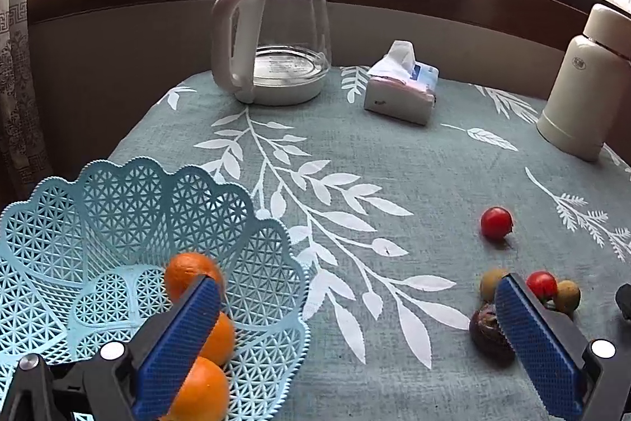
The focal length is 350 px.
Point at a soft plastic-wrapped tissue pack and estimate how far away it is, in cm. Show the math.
Position in the image: (400, 88)
Opposite edges: (368, 71), (434, 88)
Apparent size = √((434 - 368)² + (88 - 71)²) = 68 px
True size ≈ 9.2 cm
Distance = focal length · true size / apparent size = 350 · 9.2 / 68 = 47.4 cm
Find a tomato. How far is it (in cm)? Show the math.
Position in the image: (497, 222)
Opposite edges: (496, 206), (496, 241)
Apparent size = 241 - 206 = 35 px
True size ≈ 3.1 cm
Distance = focal length · true size / apparent size = 350 · 3.1 / 35 = 31.0 cm
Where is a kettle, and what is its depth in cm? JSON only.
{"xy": [276, 61], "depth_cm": 46.2}
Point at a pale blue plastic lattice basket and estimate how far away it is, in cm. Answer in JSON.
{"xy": [71, 275], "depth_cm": 17.4}
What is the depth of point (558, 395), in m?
0.063
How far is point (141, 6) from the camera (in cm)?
56.2
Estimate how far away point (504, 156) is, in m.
0.411
